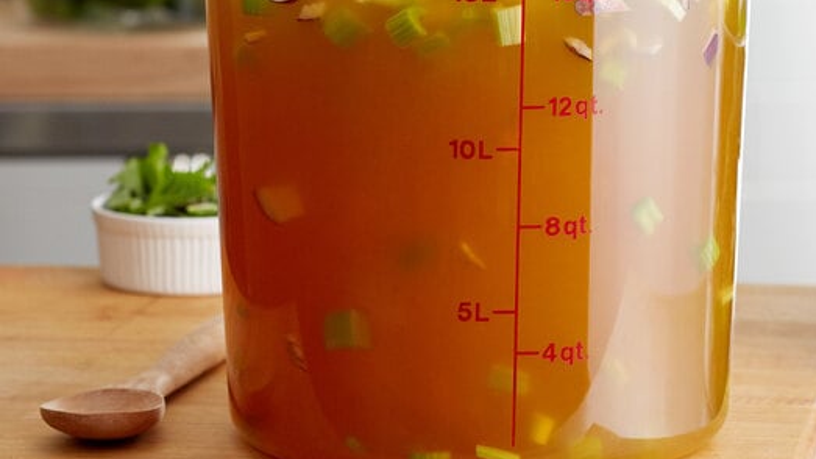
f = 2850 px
Q1. Between the white ramekin and the wooden spoon, which is at greater depth? Reply in plain English.
A1. It's the white ramekin.

